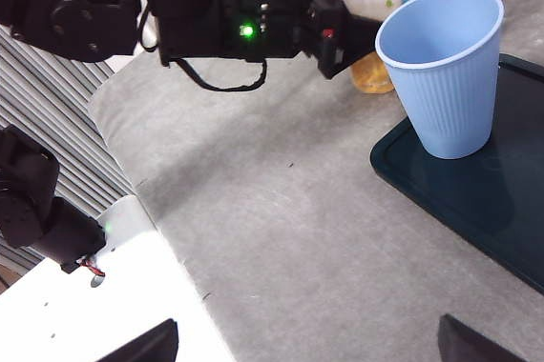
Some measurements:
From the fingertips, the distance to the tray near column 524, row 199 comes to 24.8 centimetres.
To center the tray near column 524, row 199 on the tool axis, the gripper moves 15.5 centimetres right and 2.2 centimetres down.
